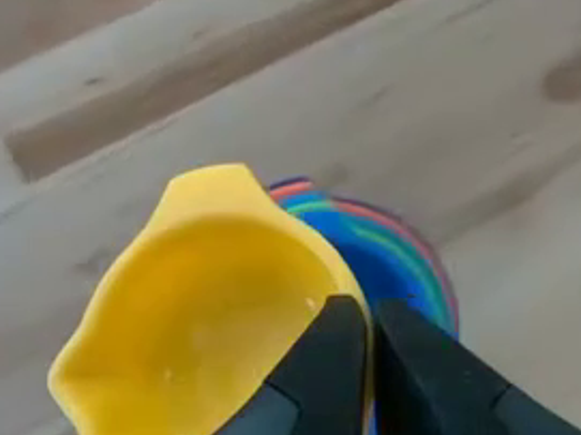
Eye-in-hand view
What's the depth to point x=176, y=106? ~27.7 cm
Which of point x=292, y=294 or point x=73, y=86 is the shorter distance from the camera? Point x=292, y=294
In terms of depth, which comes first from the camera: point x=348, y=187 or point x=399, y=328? Point x=399, y=328
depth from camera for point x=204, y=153 ~27.6 cm
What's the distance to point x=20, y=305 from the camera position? ~26.1 cm
